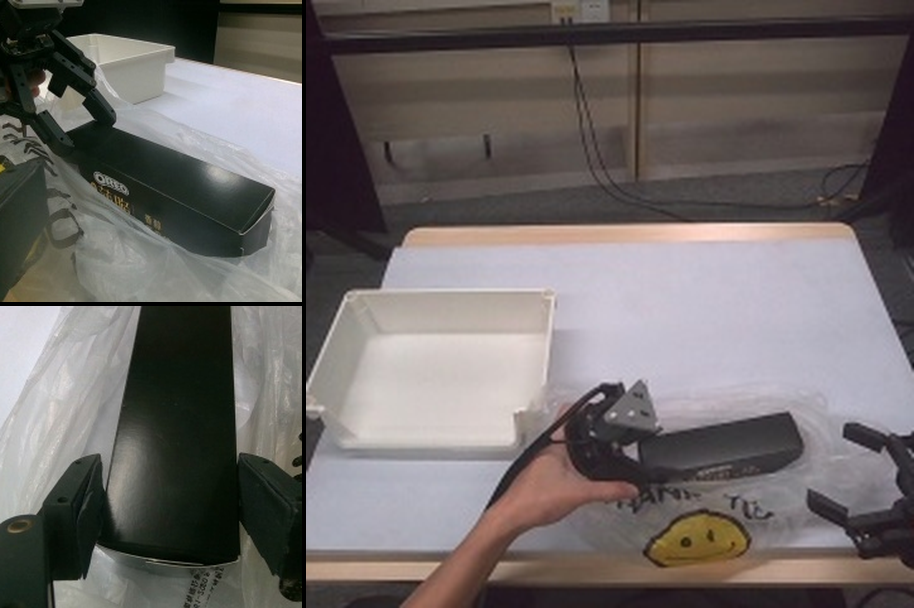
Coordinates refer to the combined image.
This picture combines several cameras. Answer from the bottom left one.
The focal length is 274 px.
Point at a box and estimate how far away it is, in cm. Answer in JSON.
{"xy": [178, 399], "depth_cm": 10.5}
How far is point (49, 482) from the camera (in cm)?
16.7
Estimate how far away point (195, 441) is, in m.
0.096
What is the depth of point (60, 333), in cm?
22.4
